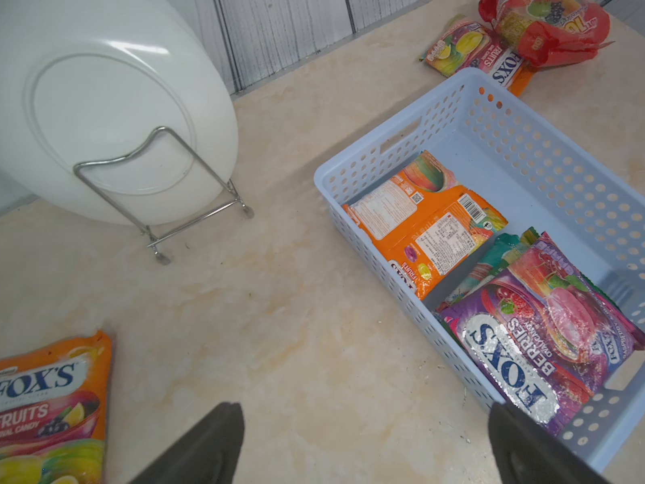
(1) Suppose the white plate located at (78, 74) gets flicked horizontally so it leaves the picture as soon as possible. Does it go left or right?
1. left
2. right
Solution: 1
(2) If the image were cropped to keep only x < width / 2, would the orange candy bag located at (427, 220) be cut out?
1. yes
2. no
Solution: 1
